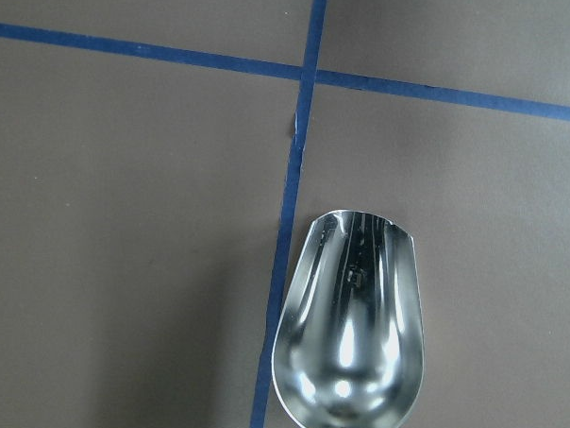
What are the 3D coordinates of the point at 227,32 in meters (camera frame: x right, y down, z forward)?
(-0.041, -0.131, 0.317)

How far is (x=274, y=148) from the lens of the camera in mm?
317

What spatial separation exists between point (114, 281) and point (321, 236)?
15.3 centimetres

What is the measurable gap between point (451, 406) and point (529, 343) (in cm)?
7.4

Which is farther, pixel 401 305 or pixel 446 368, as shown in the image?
pixel 446 368

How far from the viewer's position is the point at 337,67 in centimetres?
31.7

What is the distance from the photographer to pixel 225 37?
1.040ft

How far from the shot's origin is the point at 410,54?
0.32 metres

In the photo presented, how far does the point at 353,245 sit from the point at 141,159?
0.16 m

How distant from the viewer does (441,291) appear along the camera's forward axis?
31.8cm

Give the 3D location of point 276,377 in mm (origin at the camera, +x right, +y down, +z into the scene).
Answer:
(-6, 105, 280)

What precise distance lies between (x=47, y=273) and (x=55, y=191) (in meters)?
0.06

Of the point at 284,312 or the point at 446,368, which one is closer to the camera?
the point at 284,312

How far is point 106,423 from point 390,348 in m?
0.21

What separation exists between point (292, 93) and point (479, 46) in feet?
0.47

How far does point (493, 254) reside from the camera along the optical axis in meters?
0.32

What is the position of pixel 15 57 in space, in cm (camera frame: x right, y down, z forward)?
(-19.5, -11.3, 31.8)

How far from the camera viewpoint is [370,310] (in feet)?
0.96

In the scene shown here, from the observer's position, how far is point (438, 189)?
0.32 metres

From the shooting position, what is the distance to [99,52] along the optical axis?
12.50 inches

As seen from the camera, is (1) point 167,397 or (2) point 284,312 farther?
(1) point 167,397
